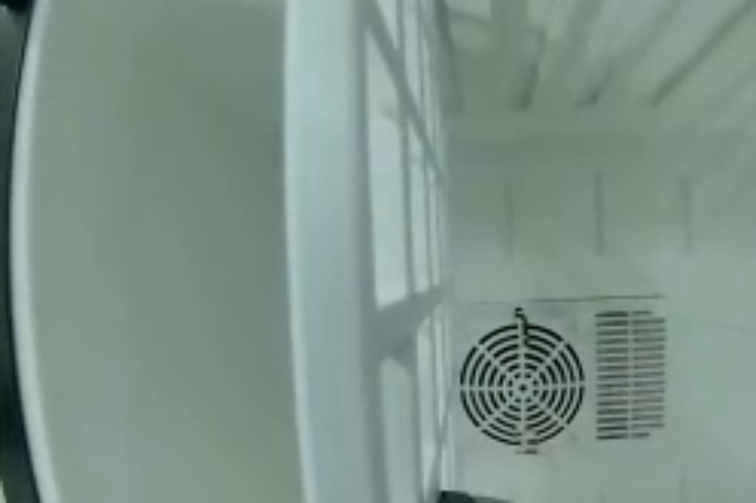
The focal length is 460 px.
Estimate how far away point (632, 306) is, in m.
0.28
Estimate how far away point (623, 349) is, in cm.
28.4
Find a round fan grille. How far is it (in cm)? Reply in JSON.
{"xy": [522, 385], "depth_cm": 28.7}
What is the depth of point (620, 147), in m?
0.28
